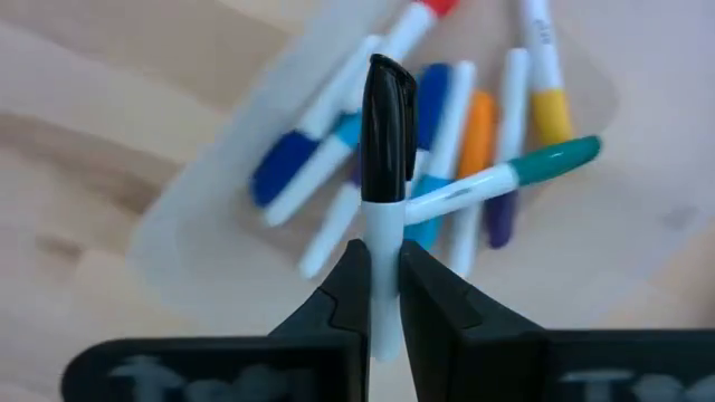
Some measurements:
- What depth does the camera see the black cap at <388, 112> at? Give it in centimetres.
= 9.3
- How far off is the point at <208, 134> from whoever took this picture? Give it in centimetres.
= 16.9
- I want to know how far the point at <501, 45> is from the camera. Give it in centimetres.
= 15.9
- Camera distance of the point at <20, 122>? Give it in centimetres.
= 16.8
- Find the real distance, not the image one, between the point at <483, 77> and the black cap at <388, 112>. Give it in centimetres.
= 8.9
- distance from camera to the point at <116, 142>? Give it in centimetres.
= 17.0
